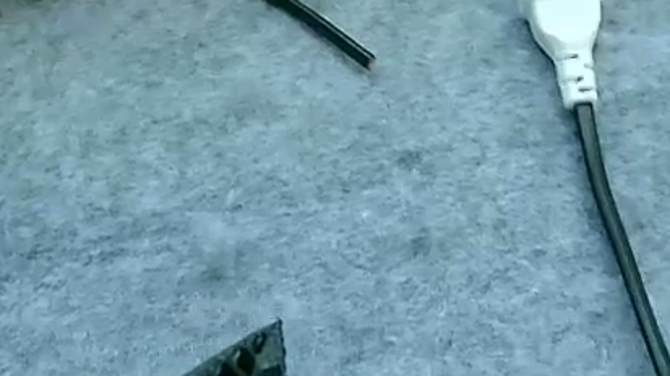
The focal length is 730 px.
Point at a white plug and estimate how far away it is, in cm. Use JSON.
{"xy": [560, 10], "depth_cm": 21.2}
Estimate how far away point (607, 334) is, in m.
0.186
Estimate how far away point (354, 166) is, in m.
0.214
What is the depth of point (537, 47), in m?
0.219
